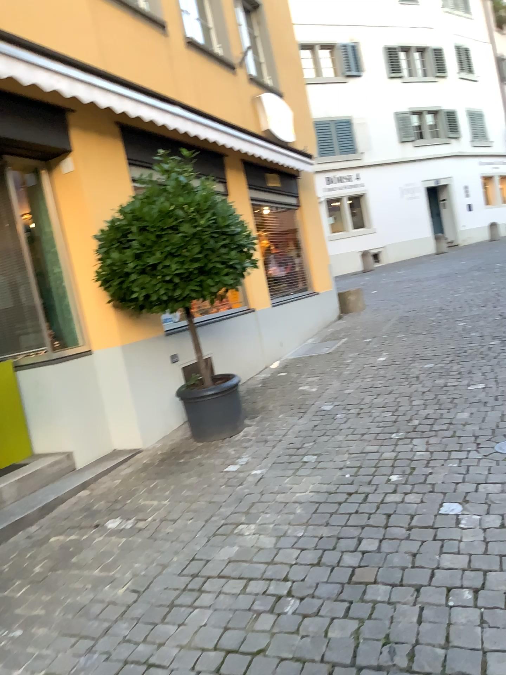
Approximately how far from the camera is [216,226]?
430 centimetres

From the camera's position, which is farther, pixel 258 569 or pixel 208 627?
pixel 258 569

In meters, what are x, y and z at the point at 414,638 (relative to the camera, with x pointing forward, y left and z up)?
(1.94, -0.56, -1.06)

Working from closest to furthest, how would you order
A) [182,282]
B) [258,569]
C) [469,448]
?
[258,569] → [469,448] → [182,282]

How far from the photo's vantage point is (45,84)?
3.98 metres

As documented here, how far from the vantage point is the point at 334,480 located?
336cm

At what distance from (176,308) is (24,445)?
170 cm

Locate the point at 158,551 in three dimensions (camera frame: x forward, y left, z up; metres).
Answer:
(2.94, 0.49, -1.15)

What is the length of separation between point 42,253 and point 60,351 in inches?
32.0

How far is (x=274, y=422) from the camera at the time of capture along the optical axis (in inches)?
188

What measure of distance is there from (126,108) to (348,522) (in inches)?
151

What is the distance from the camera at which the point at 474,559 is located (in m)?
2.28

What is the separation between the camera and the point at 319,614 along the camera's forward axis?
2.17 meters

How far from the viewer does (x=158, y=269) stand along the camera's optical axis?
161 inches

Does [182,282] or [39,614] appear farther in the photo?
[182,282]

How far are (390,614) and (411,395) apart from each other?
2.72 m

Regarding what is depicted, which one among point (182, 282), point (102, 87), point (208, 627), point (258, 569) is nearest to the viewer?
point (208, 627)

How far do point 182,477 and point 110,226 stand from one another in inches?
78.0

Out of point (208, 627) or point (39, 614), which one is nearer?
point (208, 627)

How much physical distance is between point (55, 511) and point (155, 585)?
4.53 ft

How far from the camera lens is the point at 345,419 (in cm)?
442

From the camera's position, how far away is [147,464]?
4.37 m

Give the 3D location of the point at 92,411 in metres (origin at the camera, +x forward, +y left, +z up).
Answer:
(4.68, 1.33, -0.67)
